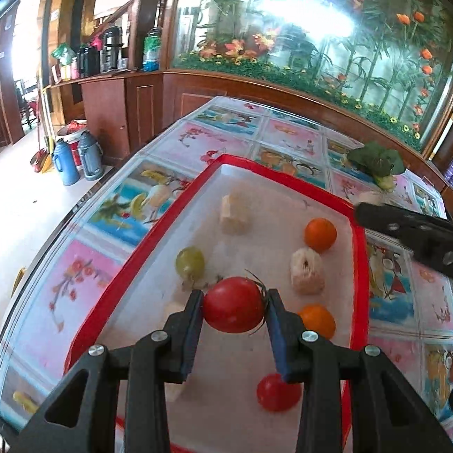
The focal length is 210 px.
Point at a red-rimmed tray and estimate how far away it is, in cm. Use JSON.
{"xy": [361, 265], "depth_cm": 19.5}
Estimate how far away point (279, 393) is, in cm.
10.9
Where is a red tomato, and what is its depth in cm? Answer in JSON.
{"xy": [233, 304], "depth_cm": 10.1}
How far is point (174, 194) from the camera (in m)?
0.24
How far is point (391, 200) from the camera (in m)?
0.35
